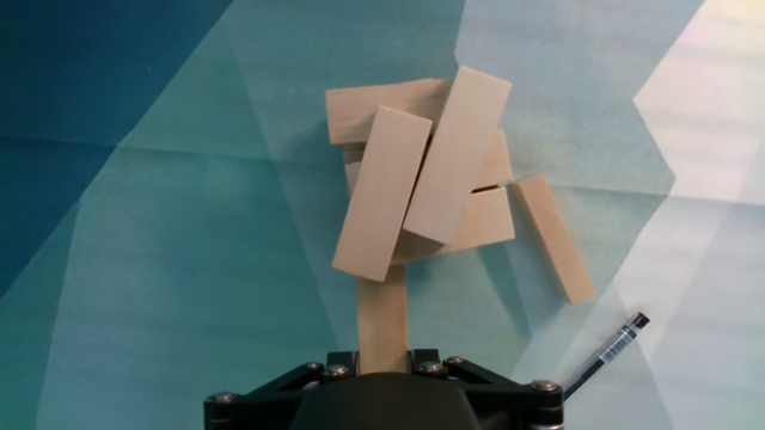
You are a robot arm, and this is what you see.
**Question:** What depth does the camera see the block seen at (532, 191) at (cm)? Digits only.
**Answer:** 30.2

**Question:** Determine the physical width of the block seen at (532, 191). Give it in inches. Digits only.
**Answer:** 0.7

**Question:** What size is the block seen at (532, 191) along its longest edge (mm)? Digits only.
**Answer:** 76

